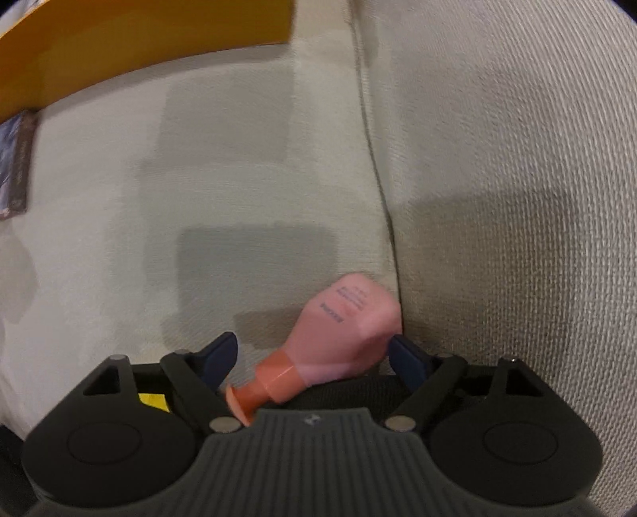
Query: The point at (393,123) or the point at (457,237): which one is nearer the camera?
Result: point at (457,237)
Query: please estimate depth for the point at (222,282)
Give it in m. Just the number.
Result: 0.204
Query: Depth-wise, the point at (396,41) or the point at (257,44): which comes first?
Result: point at (396,41)
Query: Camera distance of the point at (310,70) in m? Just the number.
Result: 0.197
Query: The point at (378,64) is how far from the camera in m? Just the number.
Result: 0.180
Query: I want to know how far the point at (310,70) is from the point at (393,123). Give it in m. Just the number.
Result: 0.081
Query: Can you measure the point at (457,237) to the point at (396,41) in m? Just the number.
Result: 0.137
